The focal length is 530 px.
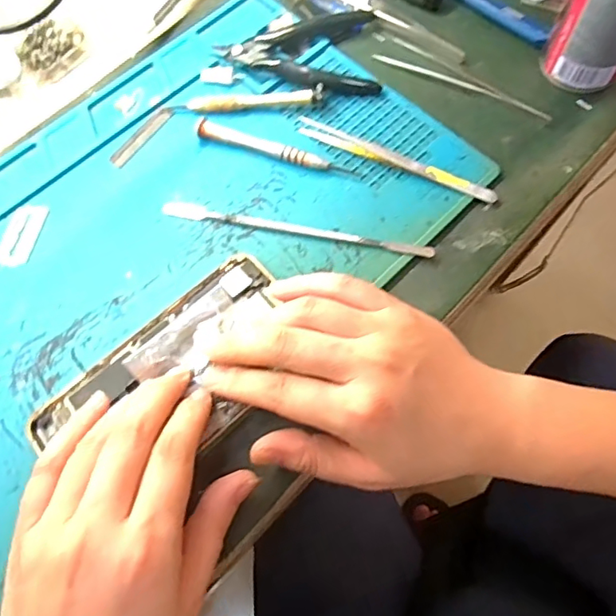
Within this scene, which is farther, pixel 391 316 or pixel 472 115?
pixel 472 115

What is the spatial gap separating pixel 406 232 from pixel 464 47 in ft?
0.533

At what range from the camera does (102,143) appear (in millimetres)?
360

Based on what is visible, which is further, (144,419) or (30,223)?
(30,223)

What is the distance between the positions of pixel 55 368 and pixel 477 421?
0.235m

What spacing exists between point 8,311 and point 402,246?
0.803 feet

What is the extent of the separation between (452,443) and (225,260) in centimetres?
16.3

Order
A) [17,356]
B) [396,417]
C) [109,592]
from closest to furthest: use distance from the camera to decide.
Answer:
[109,592]
[396,417]
[17,356]

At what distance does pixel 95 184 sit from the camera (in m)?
0.348

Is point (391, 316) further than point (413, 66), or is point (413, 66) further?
point (413, 66)

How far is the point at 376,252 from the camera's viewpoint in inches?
12.69

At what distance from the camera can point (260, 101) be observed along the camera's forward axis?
1.158 feet

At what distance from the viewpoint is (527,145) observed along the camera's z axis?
1.144ft

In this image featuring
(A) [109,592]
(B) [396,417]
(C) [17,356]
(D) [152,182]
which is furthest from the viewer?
(D) [152,182]

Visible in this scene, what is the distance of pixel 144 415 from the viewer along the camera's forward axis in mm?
254

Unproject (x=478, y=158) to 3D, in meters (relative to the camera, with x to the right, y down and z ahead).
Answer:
(0.111, -0.098, 0.340)

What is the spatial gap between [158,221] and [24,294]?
0.305ft

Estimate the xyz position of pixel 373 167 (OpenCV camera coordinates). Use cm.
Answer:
(4.3, -9.3, 34.3)

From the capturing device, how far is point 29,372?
0.308m

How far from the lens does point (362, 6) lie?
38.5cm

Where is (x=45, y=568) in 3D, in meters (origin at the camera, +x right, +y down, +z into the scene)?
(-0.105, 0.103, 0.220)

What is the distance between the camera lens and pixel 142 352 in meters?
0.299

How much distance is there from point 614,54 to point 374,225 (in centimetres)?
19.5
